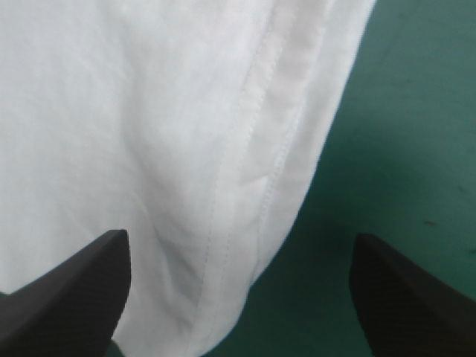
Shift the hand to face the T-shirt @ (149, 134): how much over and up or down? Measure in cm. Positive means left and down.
(3.2, -3.7)
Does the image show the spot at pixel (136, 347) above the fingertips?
no
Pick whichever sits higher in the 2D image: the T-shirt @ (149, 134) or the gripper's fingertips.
the T-shirt @ (149, 134)
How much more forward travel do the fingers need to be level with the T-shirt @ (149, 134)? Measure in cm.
2.1
